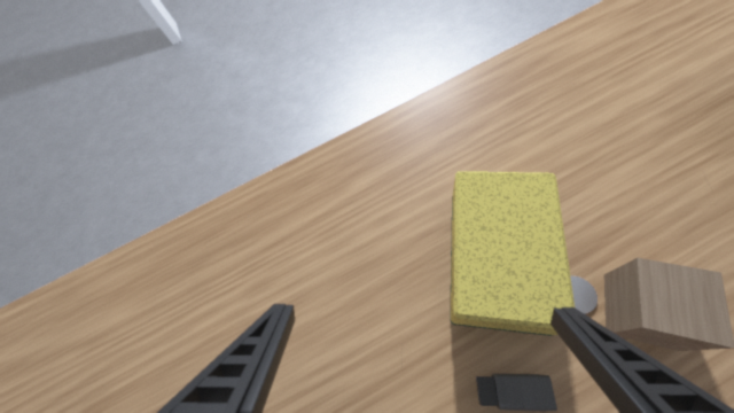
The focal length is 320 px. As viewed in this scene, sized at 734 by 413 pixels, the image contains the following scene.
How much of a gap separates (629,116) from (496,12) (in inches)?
51.19

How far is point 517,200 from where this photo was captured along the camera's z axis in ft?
0.613

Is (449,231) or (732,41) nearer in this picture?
(449,231)

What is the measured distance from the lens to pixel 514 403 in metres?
0.164

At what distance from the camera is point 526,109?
0.256 m

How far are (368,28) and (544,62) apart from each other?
1.274 m

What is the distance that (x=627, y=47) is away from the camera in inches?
10.51

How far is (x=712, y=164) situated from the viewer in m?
0.212

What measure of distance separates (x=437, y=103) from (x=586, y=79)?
0.121m

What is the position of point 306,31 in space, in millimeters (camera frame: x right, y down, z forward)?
(-272, -789, 1428)

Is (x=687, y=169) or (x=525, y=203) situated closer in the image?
(x=525, y=203)

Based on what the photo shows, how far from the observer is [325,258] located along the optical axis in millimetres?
228

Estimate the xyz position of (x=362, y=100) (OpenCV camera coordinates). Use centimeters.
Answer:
(-1.5, -39.6, 118.3)

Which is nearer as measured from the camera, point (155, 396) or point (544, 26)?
point (155, 396)

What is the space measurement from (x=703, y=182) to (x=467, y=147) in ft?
0.495

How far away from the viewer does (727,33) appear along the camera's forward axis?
0.840 ft

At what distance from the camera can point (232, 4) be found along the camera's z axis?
1.637 metres
